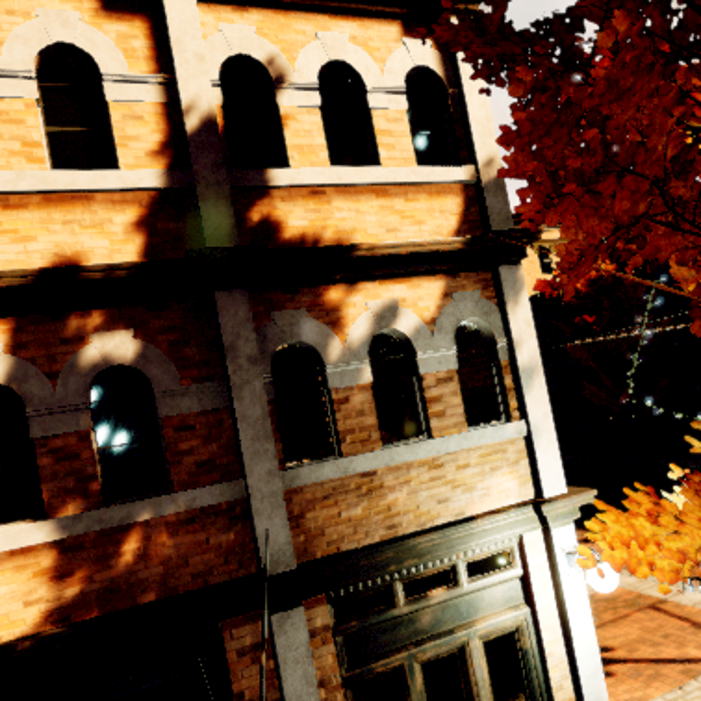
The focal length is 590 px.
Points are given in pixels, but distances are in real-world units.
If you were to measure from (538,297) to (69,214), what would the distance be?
32.6m

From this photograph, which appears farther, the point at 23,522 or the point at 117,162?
the point at 117,162

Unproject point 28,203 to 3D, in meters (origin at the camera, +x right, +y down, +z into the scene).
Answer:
(-2.63, -1.19, 5.03)

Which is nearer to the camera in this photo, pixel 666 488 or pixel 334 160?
pixel 334 160

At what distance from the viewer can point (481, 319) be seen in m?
6.34

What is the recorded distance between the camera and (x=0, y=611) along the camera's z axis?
4.53 m

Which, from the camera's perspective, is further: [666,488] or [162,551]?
[666,488]

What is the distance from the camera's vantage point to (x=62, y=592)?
15.4 ft

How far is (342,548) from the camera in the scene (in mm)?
5416

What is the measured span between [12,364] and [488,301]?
4533mm

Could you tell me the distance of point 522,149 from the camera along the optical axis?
419cm

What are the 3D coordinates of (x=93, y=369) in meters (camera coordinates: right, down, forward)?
(-2.15, 0.18, 5.05)

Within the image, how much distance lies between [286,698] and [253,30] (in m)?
6.13

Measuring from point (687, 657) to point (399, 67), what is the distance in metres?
9.39

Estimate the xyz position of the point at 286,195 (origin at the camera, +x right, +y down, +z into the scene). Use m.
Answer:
(-0.60, -1.47, 5.83)

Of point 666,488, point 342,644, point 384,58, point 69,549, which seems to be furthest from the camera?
point 666,488

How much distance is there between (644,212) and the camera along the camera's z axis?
3.08 metres

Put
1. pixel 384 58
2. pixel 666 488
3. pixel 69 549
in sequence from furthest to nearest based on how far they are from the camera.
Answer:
1. pixel 666 488
2. pixel 384 58
3. pixel 69 549

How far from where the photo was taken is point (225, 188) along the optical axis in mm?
5463

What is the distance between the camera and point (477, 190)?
6.55 m

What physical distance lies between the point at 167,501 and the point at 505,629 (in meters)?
3.73

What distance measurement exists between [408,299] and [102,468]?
3.28 metres

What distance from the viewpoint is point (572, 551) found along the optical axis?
6026mm
